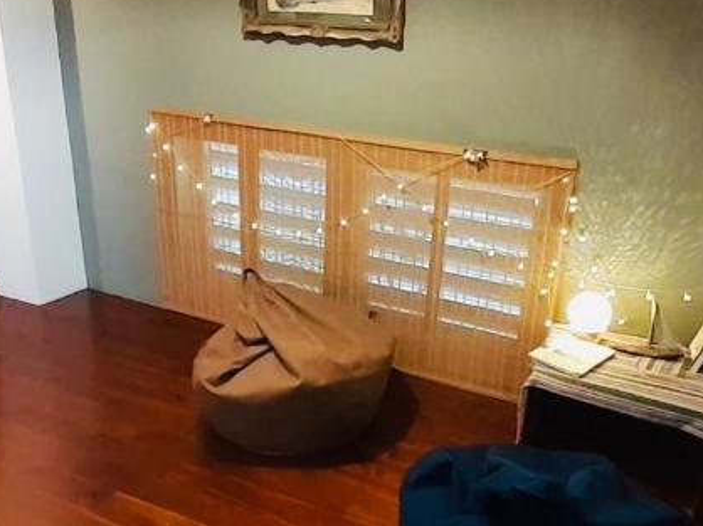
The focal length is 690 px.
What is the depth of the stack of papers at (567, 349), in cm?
210.0
